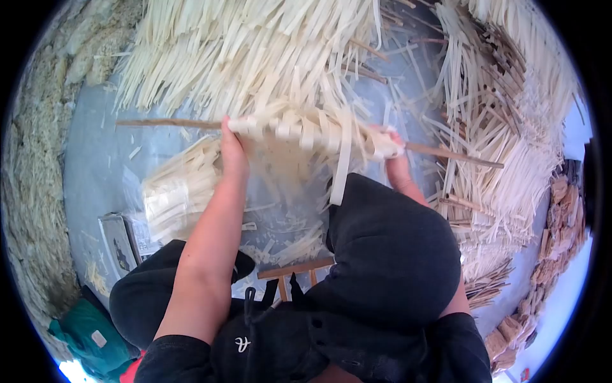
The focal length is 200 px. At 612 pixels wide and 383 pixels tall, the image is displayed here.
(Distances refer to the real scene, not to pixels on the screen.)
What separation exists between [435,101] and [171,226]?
1.051 m

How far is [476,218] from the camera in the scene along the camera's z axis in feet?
1.610

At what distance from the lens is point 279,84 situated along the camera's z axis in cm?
51.8

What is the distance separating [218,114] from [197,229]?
1.360 ft

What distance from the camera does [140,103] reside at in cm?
53.9

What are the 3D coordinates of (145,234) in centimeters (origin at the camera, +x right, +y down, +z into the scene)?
(-59.5, 17.9, 56.7)

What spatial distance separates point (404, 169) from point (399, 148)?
0.245ft

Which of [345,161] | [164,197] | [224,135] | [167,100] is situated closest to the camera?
[345,161]

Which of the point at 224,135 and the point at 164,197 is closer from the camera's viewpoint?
the point at 224,135

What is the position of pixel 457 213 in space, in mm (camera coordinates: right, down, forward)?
(573, 94, 536)

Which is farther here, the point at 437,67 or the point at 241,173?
the point at 437,67

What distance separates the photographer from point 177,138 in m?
0.576

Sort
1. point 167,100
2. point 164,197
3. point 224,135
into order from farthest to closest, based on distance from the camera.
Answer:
point 167,100 → point 164,197 → point 224,135

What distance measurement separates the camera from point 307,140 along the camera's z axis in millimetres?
310

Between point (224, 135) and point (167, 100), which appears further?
point (167, 100)

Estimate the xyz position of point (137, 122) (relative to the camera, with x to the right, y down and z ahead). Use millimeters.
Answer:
(-427, -174, 362)

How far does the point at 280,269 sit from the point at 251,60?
68.4 cm

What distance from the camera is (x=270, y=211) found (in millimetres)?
621

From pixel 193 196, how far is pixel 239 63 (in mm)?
428

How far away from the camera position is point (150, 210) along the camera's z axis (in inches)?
18.93

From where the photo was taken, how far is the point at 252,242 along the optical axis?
2.059 feet

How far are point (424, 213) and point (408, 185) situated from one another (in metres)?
0.190

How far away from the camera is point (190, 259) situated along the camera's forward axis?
251 millimetres
